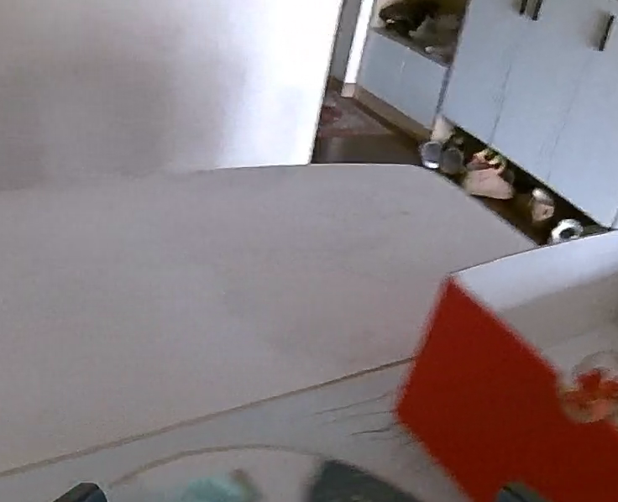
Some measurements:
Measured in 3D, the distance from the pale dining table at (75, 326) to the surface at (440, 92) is 2510 mm.
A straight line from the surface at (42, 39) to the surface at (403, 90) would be 2100 mm long.
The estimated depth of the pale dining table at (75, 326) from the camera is 384 mm.
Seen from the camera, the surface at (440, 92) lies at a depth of 2667 mm.
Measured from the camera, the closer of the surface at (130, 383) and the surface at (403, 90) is the surface at (130, 383).
